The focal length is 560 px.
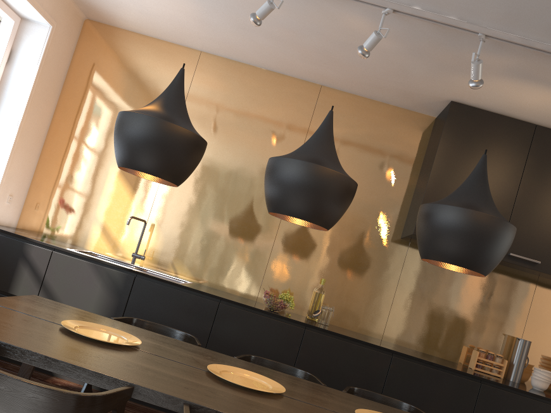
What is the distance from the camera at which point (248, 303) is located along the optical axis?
13.6 ft

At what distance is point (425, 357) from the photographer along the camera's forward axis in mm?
4057

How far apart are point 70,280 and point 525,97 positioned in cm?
340

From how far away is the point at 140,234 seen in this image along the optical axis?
15.4 feet

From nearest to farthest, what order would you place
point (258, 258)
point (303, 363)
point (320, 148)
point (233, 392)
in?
1. point (233, 392)
2. point (320, 148)
3. point (303, 363)
4. point (258, 258)

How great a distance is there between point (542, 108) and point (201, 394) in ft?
10.5

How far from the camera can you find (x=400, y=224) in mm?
4634

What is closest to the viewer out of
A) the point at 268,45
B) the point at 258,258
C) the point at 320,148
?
the point at 320,148

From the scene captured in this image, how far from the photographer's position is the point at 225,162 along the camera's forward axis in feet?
15.6

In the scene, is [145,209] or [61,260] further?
[145,209]

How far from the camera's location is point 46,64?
4.53 metres

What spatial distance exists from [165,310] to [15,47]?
7.83ft

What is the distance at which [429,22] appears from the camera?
3204 millimetres

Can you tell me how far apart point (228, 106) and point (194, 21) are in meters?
0.77

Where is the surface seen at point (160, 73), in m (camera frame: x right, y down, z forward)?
(-0.98, -1.13, 4.86)

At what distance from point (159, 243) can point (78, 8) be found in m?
2.07

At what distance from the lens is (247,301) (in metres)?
4.24

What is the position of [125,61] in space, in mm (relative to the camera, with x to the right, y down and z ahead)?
(-1288, -1245, 4885)

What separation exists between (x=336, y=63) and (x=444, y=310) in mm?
2144

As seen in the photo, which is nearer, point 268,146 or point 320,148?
point 320,148

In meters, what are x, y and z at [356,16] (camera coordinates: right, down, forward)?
(0.49, -1.15, 3.46)

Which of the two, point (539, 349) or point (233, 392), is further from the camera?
point (539, 349)

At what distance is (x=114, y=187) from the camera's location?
4752 millimetres
